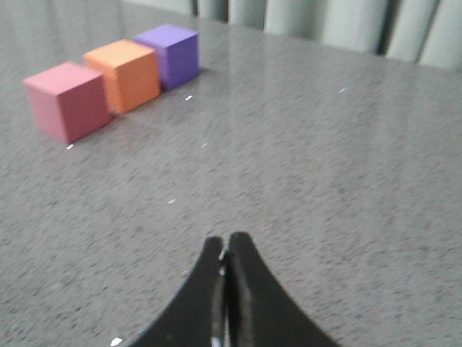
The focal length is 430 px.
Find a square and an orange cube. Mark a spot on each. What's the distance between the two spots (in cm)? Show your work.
Square: pixel (65, 93), depth ≈ 44.3 cm
Orange cube: pixel (128, 66), depth ≈ 50.0 cm
Offset across the image ≈ 6.4 cm
Depth offset = 50.0 − 44.3 = 5.7 cm
Total distance = √(offset across the image² + depth offset²) = √(6.4² + 5.7²) = 8.6 cm
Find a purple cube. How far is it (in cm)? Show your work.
Location: (174, 44)
Edge pixels: (159, 26), (191, 78)
Size in pixels = √((191 − 159)² + (78 − 26)²) = 61 px
Actual size ≈ 8.1 cm
Depth = focal length × actual size ÷ size in pixels = 430 × 8.1 ÷ 61 = 57.1 cm
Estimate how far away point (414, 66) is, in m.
0.617
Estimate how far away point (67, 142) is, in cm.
46.6
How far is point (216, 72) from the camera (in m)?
0.615
